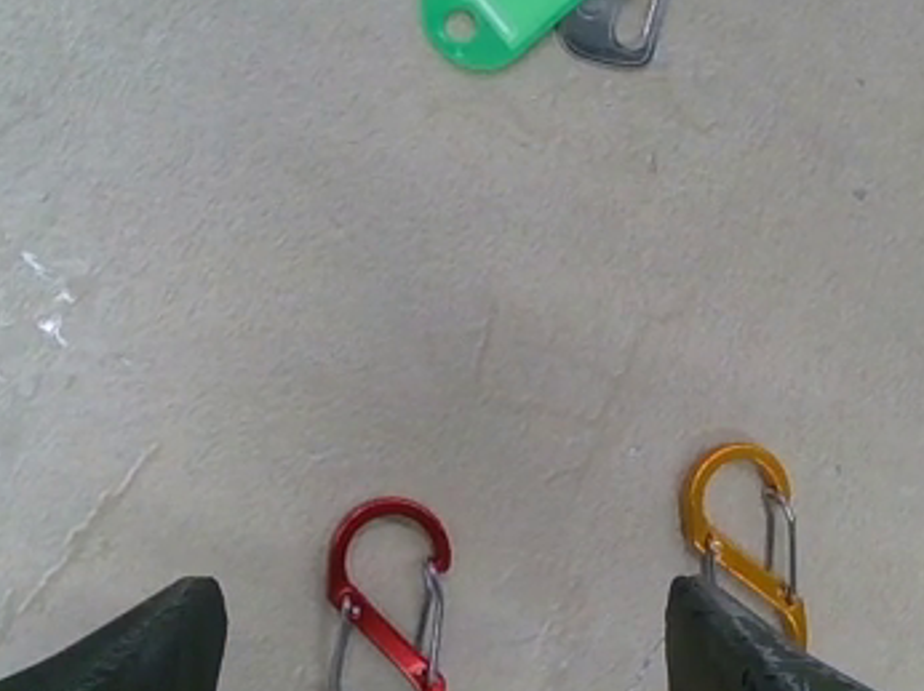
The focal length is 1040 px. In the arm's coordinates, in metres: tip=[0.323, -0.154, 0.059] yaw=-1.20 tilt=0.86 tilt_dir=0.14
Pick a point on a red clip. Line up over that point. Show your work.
Red clip: pixel (388, 636)
Spot straight below the gripper: (389, 564)
Offset right in the picture ~ -0.001 m
Offset up in the picture ~ -0.013 m
Picture right, in the arm's axes = (cos(yaw), sin(yaw)) = (cos(-1.20), sin(-1.20)) = (0.362, -0.932)
Picture up, in the arm's axes = (-sin(yaw), cos(yaw)) = (0.932, 0.362)
Move = offset right * picture right + offset up * picture up = -0.001 * (0.362, -0.932) + (-0.013) * (0.932, 0.362) = (-0.012, -0.004) m
New position = tip + move = (0.323, -0.154) + (-0.012, -0.004) = (0.311, -0.158) m
Distance to move = sqrt((-0.012)**2 + (-0.004)**2) = 0.013 m
Lined up to begin with (within 0.02 m)? 0.013 < 0.02, so yes
